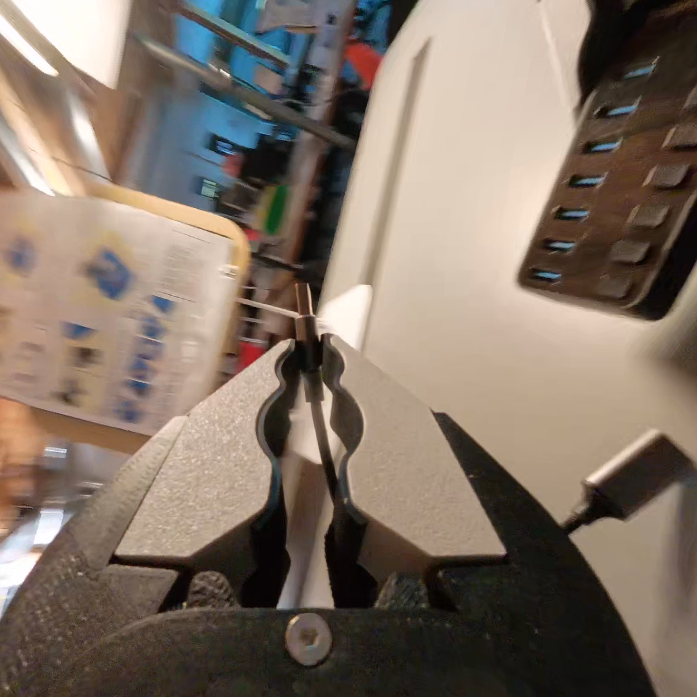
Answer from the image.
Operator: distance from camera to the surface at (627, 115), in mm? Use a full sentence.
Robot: The scene depth at the surface at (627, 115) is 157 mm.
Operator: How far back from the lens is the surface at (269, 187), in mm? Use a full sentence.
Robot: The camera sees the surface at (269, 187) at a depth of 2305 mm.
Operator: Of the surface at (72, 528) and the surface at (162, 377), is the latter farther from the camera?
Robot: yes
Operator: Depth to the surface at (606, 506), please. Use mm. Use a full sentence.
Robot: The surface at (606, 506) appears at a camera distance of 136 mm.
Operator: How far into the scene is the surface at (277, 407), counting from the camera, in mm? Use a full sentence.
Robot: The scene depth at the surface at (277, 407) is 101 mm.
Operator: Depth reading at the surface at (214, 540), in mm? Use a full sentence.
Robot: The surface at (214, 540) appears at a camera distance of 61 mm.
